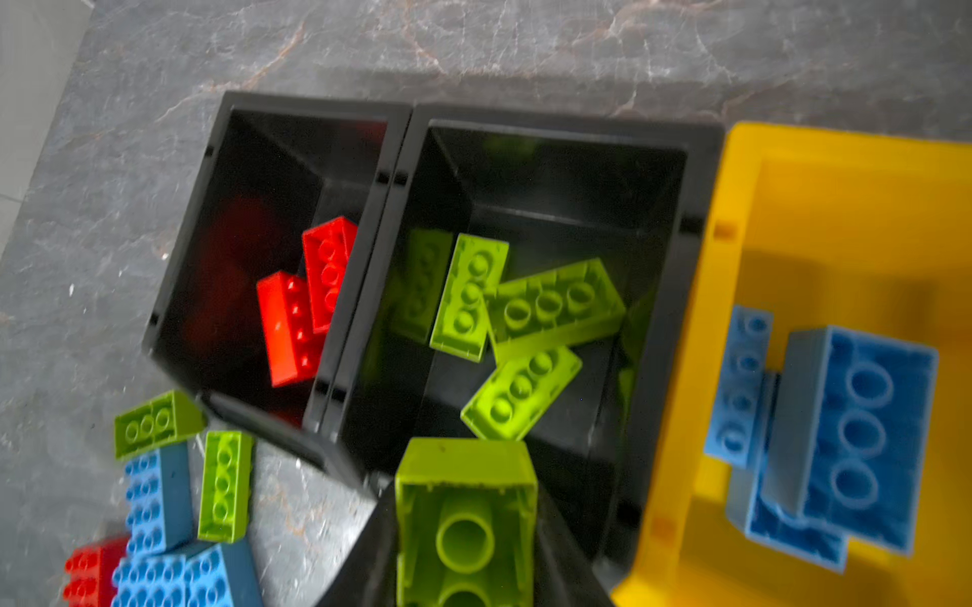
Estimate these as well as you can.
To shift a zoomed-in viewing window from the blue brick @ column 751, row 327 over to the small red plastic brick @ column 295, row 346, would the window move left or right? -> left
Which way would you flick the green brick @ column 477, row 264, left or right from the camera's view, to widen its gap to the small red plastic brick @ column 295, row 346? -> right
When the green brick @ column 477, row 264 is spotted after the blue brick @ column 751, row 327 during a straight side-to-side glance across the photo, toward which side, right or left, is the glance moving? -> left
